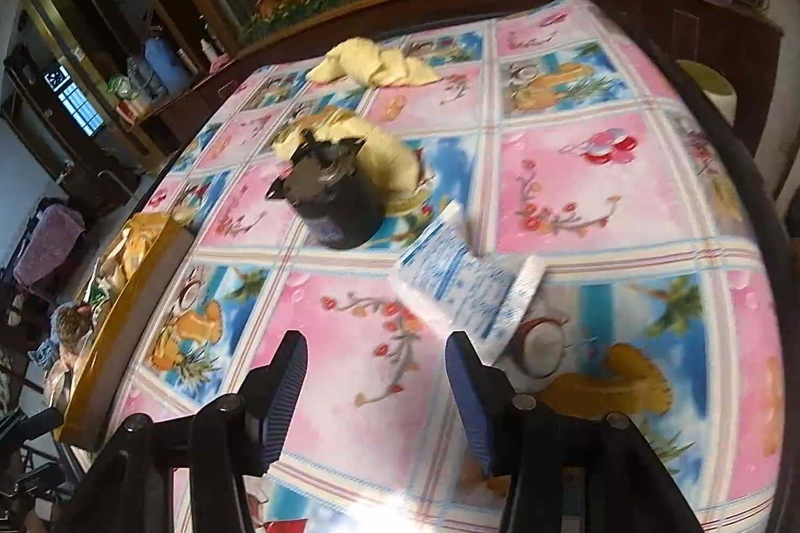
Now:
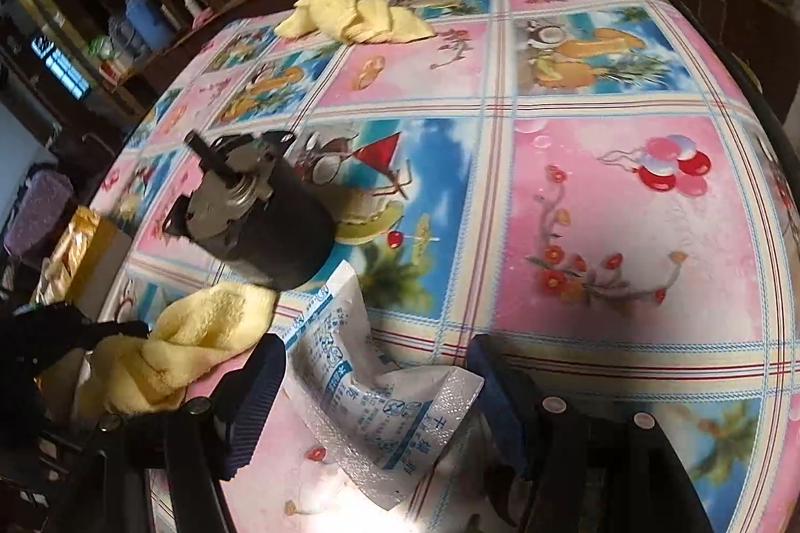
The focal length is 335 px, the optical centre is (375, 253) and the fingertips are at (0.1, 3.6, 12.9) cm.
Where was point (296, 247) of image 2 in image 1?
[360, 217]
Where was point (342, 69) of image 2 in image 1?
[372, 106]
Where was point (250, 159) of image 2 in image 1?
[335, 153]
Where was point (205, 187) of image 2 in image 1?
[298, 171]
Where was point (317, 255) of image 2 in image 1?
[372, 226]
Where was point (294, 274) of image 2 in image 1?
[358, 236]
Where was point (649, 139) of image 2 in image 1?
[593, 134]
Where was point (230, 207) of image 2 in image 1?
[322, 181]
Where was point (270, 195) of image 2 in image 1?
[353, 172]
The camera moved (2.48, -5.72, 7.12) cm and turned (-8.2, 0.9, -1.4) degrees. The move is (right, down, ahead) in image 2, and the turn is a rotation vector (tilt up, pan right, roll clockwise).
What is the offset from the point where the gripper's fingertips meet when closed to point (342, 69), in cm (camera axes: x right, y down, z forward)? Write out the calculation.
Same point in image 1: (372, 106)
Lens distortion: too large to triangulate
Depth by eye ≈ 26.7 cm
Right of the camera ≈ -3.0 cm
Down from the camera ≈ -16.5 cm
From the fingertips = (right, down, depth) − fingertips = (-3.0, -16.5, 26.7) − (0.1, 3.6, 12.9) = (-3.1, -20.1, 13.8) cm
Would the fingertips close on that exact spot? no
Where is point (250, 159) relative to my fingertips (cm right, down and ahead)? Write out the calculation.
Same point in image 1: (335, 153)
Lens distortion: too large to triangulate
Depth by eye ≈ 13.7 cm
Right of the camera ≈ -5.6 cm
Down from the camera ≈ -4.2 cm
From the fingertips = (right, down, depth) − fingertips = (-5.6, -4.2, 13.7) − (0.1, 3.6, 12.9) = (-5.7, -7.8, 0.8) cm
Would the fingertips close on that exact spot? no
